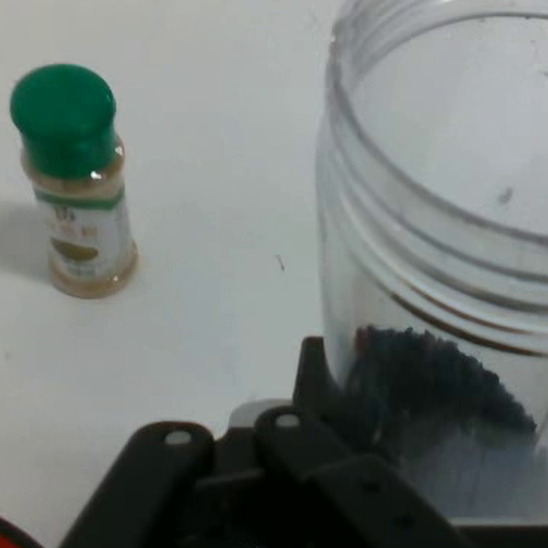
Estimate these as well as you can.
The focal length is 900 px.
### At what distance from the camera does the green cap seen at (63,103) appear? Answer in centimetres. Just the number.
32.2

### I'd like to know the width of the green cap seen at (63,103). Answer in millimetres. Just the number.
33

